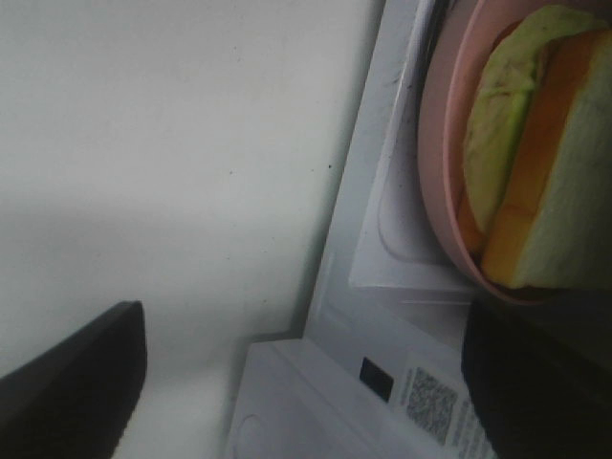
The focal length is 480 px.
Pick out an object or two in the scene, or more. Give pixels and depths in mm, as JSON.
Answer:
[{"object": "sandwich", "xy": [535, 172], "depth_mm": 236}, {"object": "plate", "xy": [446, 172], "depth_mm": 217}]

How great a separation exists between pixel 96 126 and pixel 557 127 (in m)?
0.217

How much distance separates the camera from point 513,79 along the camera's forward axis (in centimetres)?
24.8

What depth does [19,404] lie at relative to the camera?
0.073m

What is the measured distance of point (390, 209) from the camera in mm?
262

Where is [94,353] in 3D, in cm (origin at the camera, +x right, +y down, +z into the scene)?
(-4.0, 2.7, 9.2)

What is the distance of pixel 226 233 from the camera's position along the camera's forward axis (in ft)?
0.869

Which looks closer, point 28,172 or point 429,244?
point 28,172

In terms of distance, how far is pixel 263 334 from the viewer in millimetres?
293

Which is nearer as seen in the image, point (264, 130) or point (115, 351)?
point (115, 351)

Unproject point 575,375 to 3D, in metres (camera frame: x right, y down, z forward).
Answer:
(0.046, 0.028, 0.082)

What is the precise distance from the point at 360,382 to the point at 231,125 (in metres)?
0.146

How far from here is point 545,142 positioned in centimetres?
23.5

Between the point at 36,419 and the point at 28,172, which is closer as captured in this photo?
the point at 36,419

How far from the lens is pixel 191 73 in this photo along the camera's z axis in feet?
0.777

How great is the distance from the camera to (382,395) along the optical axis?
0.711 feet

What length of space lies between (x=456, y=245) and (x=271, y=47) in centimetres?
14.1

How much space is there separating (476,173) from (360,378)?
0.390 ft
